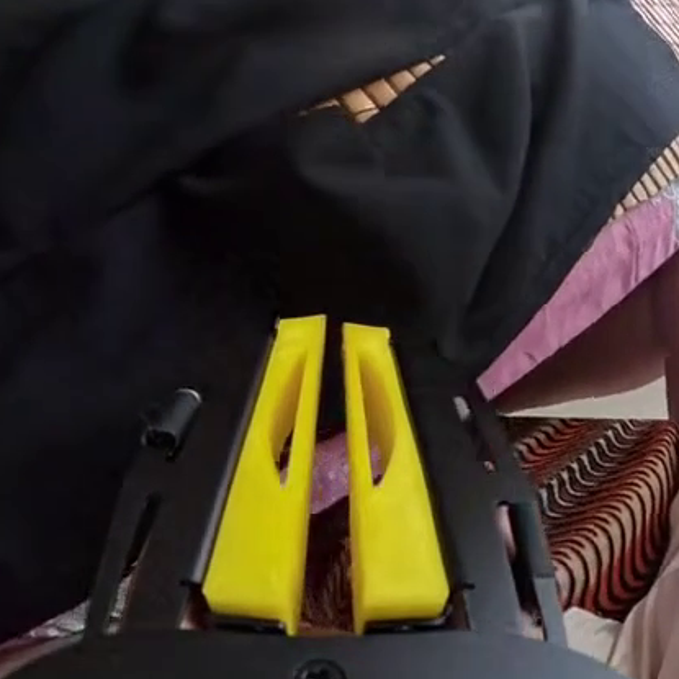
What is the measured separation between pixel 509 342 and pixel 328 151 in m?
0.167

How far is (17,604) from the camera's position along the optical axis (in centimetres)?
18.9

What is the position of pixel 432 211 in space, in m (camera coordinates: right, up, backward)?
(0.057, 0.078, -0.272)

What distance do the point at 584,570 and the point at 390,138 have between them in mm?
328

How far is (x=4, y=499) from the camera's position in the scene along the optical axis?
0.632 ft

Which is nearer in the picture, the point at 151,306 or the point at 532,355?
the point at 151,306

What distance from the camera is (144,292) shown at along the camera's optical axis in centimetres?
23.5

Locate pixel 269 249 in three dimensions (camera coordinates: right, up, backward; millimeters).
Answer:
(-40, 50, -254)

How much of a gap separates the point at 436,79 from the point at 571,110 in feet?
0.434

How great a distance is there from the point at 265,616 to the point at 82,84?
310 mm

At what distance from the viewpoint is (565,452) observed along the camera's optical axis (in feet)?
1.327

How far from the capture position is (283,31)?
0.280m

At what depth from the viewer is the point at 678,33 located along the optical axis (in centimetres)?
49.6

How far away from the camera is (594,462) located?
0.359 metres

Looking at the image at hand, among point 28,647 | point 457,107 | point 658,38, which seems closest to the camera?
point 28,647

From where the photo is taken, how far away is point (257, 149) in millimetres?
257

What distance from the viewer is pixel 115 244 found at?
9.23 inches

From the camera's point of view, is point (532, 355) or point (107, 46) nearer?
point (107, 46)

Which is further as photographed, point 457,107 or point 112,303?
point 457,107

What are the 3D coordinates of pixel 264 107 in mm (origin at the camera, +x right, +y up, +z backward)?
(-48, 146, -266)

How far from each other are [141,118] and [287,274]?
0.443 feet

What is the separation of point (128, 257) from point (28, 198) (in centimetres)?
7.3

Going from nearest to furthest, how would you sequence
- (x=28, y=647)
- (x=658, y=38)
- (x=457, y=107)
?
1. (x=28, y=647)
2. (x=457, y=107)
3. (x=658, y=38)
